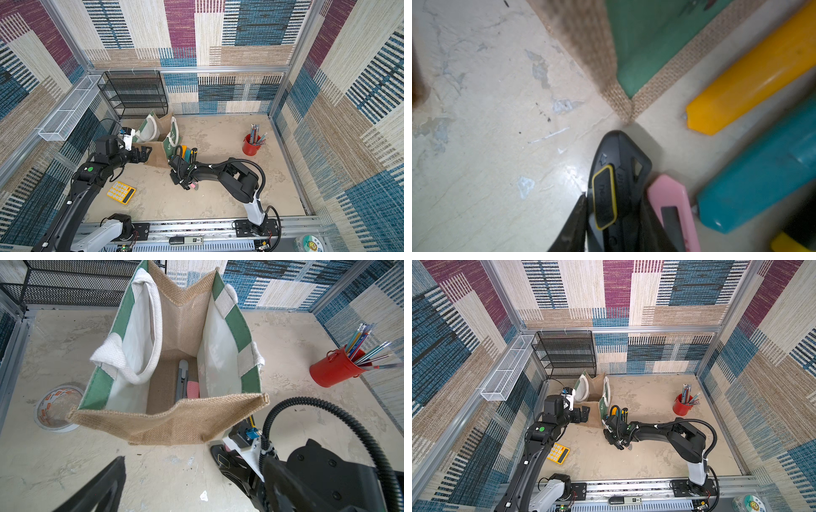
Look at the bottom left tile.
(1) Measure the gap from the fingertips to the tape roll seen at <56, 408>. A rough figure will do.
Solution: Approximately 37 centimetres
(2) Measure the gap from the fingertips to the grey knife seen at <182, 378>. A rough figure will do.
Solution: Approximately 30 centimetres
